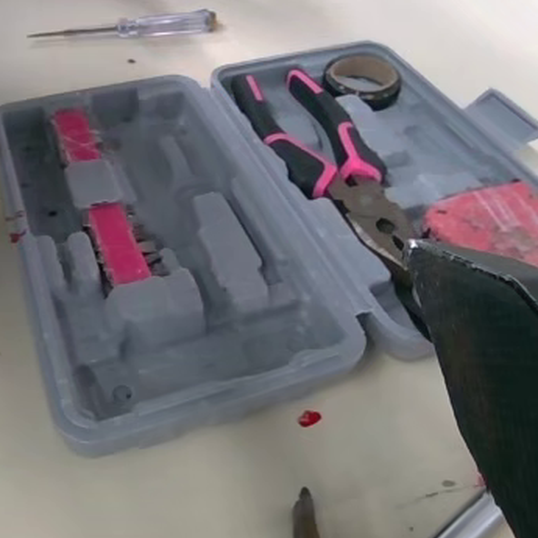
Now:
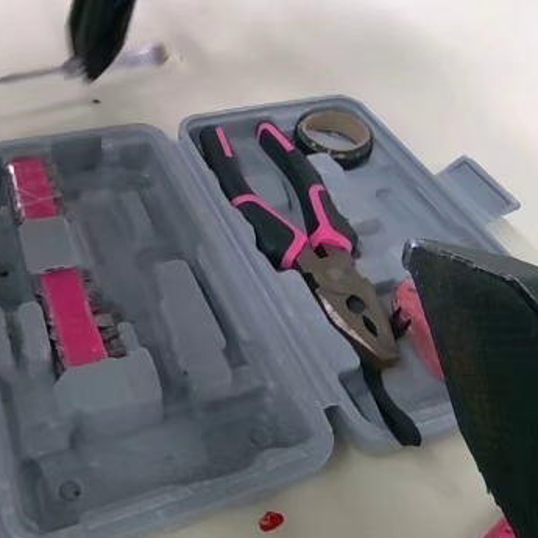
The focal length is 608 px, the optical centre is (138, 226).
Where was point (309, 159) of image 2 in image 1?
[338, 101]
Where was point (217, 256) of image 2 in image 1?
[251, 188]
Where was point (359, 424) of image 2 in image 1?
[389, 327]
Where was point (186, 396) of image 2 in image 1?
[226, 310]
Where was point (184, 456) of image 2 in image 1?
[226, 361]
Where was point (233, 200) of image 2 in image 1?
[264, 139]
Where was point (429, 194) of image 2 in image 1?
[457, 127]
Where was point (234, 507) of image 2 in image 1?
[274, 405]
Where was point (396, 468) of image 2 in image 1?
[427, 370]
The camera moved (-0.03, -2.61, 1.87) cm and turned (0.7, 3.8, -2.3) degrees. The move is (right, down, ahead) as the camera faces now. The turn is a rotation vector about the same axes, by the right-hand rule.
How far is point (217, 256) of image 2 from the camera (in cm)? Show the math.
In image 1: (251, 188)
Lens distortion: small
Without the rotation = (251, 188) rotated by (-0.7, -3.8, 2.3) degrees = (211, 200)
Parallax in y = 200 - 256 = -56 px
Pixels from centre = 200 - 226 = -26 px
Depth = (focal length × move down - pixels from centre × move ahead) / parallax = (608 × (-2.61) - (-26) × 1.87) / (-56) = (-1586.88 - (-48.62)) / (-56) = -1538.26 / (-56) = 27.5 cm
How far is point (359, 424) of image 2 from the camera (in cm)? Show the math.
In image 1: (389, 327)
Lens distortion: small
Without the rotation = (389, 327) rotated by (-0.7, -3.8, 2.3) degrees = (339, 341)
Parallax in y = 341 - 424 = -83 px
Pixels from centre = 341 - 226 = 115 px
Depth = (focal length × move down - pixels from centre × move ahead) / parallax = (608 × (-2.61) - 115 × 1.87) / (-83) = (-1586.88 - 215.05) / (-83) = -1801.93 / (-83) = 21.7 cm
